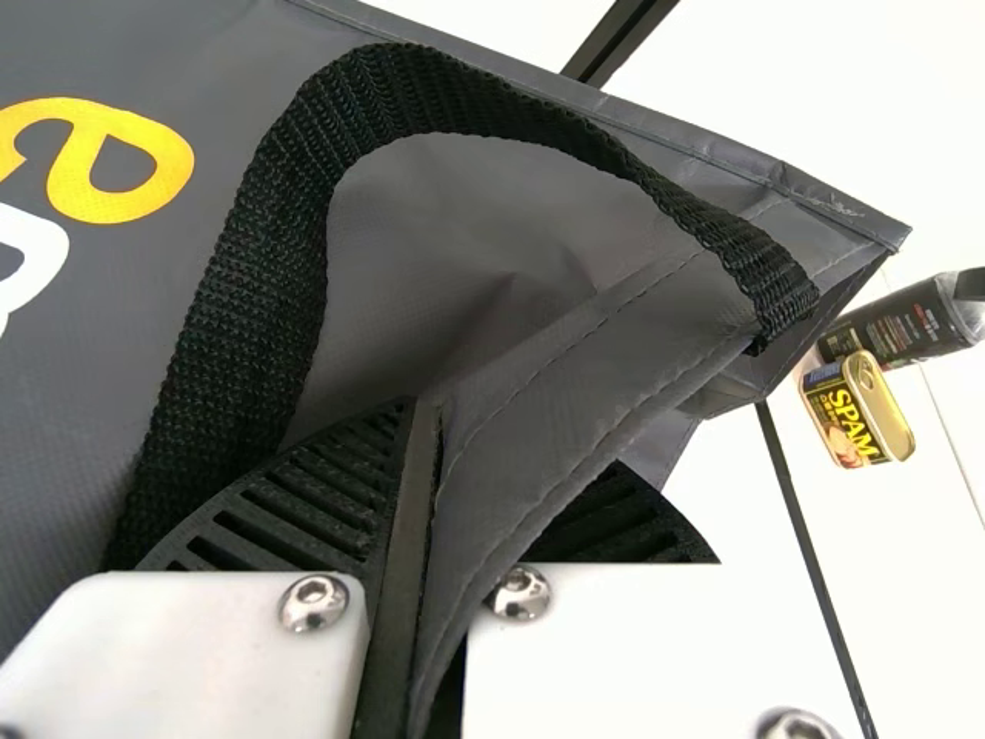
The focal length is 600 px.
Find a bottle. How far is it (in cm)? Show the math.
Position in the image: (928, 319)
Edge pixels: (896, 291), (917, 359)
Apparent size = √((917 - 896)² + (359 - 291)²) = 71 px
Real size ≈ 6.1 cm
Distance = focal length × real size / apparent size = 600 × 6.1 / 71 = 51.5 cm
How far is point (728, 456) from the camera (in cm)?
46.8
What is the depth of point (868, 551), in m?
0.510
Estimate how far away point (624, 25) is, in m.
0.376
